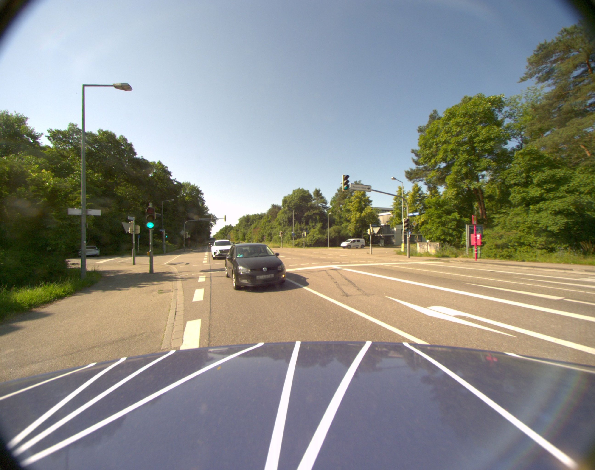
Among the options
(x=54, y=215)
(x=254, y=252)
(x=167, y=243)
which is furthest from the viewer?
(x=167, y=243)

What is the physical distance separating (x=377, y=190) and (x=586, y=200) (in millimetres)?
11657

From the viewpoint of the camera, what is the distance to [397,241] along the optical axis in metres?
58.8

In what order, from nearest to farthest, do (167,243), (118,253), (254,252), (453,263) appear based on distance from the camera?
1. (254,252)
2. (453,263)
3. (118,253)
4. (167,243)

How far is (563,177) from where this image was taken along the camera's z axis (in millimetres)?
13588

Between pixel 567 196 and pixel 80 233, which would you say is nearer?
pixel 80 233

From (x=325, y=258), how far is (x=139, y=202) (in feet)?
145

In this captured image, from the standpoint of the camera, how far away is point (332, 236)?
48.9 m

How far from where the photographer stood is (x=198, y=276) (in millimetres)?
10104

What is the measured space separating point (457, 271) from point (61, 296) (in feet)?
51.8

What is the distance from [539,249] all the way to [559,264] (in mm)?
2252

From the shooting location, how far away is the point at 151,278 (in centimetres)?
1003

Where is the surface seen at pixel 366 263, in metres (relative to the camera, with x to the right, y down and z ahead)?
(4.39, 1.71, 13.52)

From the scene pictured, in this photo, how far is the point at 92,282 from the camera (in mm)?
8585

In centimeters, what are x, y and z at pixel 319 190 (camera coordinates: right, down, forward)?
(540, -1234, 5489)

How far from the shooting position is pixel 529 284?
23.8ft

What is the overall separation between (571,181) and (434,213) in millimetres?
8377

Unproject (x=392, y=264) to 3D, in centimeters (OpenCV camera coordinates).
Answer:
(587, 171, 1300)

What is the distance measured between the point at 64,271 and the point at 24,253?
5.20 feet

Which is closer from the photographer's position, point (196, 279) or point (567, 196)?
point (196, 279)

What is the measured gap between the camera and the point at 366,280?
7.91 metres

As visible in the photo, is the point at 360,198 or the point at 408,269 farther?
the point at 360,198

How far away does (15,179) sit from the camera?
27.1 feet
